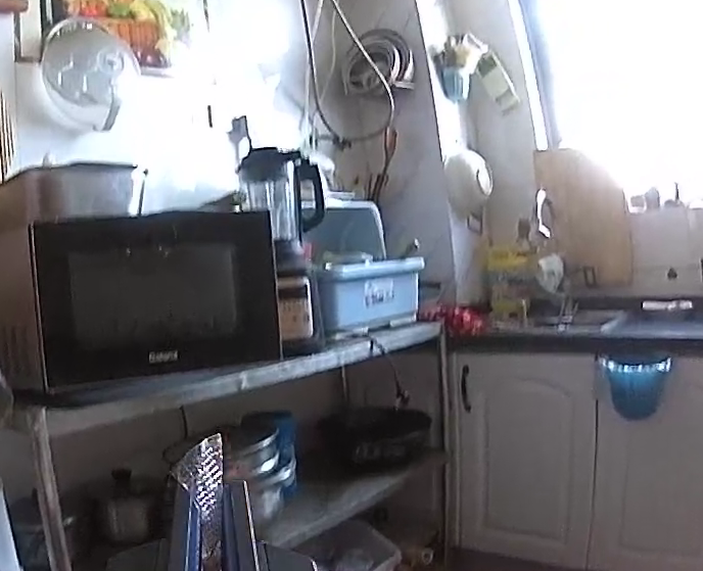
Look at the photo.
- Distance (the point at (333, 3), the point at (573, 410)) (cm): 137.7
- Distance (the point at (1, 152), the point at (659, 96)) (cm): 200.1
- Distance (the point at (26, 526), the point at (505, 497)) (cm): 124.6
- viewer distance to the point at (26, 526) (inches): 37.7
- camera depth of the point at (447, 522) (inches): 67.4
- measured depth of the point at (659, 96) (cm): 193.1
